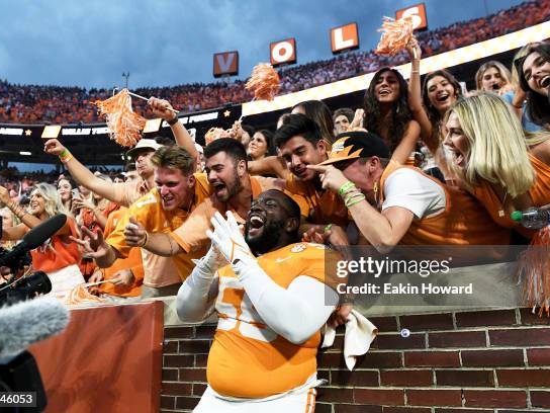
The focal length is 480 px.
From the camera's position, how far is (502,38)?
1405 cm

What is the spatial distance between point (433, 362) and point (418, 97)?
6.52 feet

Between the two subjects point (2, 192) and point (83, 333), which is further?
point (2, 192)

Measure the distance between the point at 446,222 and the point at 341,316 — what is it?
27.5 inches

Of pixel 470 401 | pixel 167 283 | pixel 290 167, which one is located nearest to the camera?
pixel 470 401

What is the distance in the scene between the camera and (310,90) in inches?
687

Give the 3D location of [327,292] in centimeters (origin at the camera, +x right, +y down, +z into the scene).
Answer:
(24, 40, 226)

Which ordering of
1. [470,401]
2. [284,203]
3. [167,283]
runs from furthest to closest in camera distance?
1. [167,283]
2. [284,203]
3. [470,401]

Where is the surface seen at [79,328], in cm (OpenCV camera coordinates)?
(-139, 86, 341)

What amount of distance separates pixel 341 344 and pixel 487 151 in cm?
119

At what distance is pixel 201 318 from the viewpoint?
2698 mm

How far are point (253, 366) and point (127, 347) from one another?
1410 millimetres

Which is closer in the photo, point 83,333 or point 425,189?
point 425,189

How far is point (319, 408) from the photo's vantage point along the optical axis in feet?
8.34

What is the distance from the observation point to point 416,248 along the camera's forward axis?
2.45 meters

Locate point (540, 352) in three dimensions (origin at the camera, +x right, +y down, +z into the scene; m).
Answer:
(1.09, 0.60, 2.00)

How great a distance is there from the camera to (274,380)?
2162 mm

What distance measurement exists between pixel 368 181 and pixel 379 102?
123 centimetres

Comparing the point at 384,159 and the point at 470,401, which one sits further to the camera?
the point at 384,159

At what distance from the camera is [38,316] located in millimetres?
1021

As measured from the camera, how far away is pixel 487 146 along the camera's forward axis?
6.88 ft

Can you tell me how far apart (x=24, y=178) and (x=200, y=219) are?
25566mm

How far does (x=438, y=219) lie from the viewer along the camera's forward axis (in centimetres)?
238
